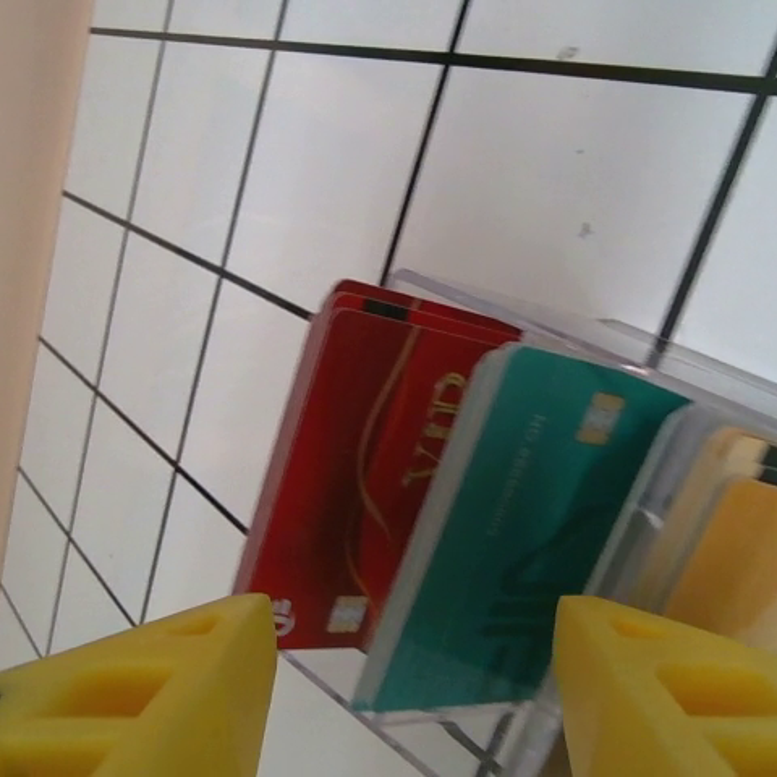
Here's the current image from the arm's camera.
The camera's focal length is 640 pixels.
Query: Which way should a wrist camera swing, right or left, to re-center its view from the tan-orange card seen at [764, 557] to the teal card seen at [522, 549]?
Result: left
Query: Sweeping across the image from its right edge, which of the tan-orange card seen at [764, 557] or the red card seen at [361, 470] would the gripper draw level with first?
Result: the tan-orange card
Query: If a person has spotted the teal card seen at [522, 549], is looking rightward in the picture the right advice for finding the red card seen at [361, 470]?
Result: no
